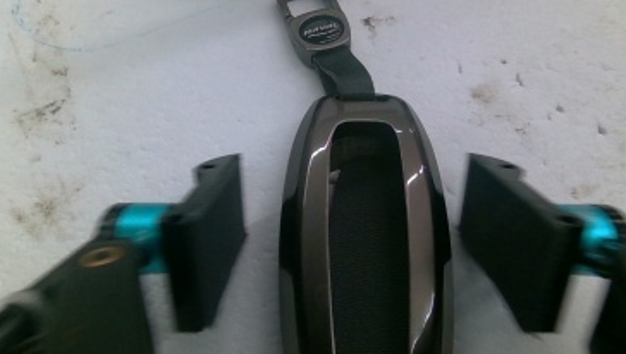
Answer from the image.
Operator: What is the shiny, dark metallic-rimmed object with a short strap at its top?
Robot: It looks like a key fob or a key fob case.
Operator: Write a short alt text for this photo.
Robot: A dark, glossy key fob case with a strap lies on a scuffed white surface between two black gripper jaws.
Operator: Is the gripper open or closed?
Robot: The gripper is open, with its two jaws apart.
Operator: Camera distance of the key fob @ (365, 236)? Roughly is fine. Say it as you would aloud.
Robot: eight centimetres
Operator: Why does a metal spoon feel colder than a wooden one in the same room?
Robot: Metal conducts heat away from your hand faster than wood does.
